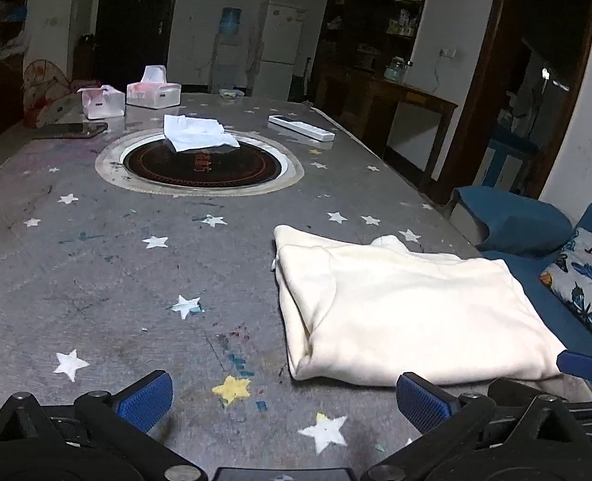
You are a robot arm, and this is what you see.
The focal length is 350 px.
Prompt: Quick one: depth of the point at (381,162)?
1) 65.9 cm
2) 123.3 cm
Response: 1)

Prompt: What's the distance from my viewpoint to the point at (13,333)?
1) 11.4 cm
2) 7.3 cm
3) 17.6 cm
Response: 3)

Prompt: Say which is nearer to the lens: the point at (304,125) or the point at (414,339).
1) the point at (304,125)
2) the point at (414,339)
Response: 2)

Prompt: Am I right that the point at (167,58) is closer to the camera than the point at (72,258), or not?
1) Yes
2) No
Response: 2)

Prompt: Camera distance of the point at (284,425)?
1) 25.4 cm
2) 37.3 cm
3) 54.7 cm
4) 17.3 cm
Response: 4)

